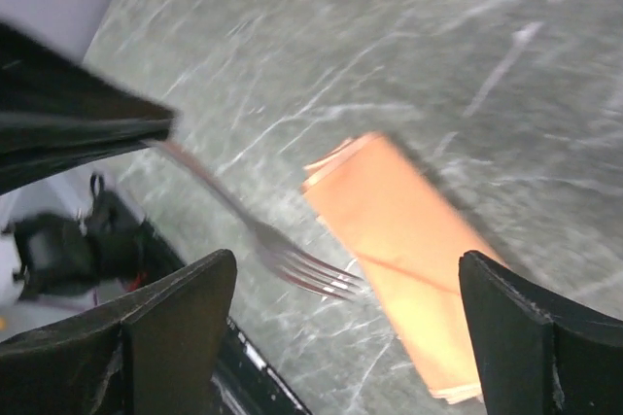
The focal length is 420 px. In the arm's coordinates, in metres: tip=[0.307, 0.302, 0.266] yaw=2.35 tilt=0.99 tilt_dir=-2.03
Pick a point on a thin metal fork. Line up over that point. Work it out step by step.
Thin metal fork: at (288, 261)
Spot straight below the gripper: (483, 236)
Gap right in the image: about -0.206 m
Gap up in the image: about -0.030 m
Image right, in the arm's axes = (cos(yaw), sin(yaw)) = (cos(2.35), sin(2.35)) = (-0.703, 0.711)
Image up, in the arm's axes = (-sin(yaw), cos(yaw)) = (-0.711, -0.703)
Move = gap right * image right + gap up * image up = -0.206 * (-0.703, 0.711) + (-0.030) * (-0.711, -0.703) = (0.166, -0.125) m
Target = tip + move = (0.307, 0.302) + (0.166, -0.125) = (0.473, 0.177) m
Distance to move = sqrt(0.166^2 + (-0.125)^2) = 0.208 m
Lined up before moving (within 0.02 m)? 0.208 >= 0.02, so no
